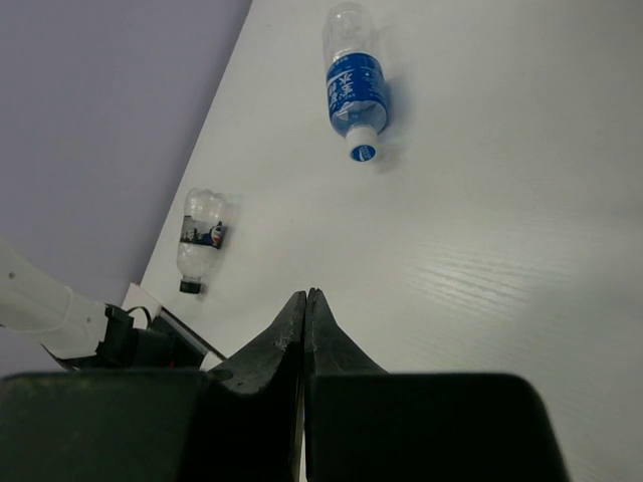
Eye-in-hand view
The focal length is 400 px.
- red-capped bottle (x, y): can't see any red-capped bottle
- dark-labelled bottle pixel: (202, 239)
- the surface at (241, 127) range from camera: 69cm
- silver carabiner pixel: silver carabiner not found
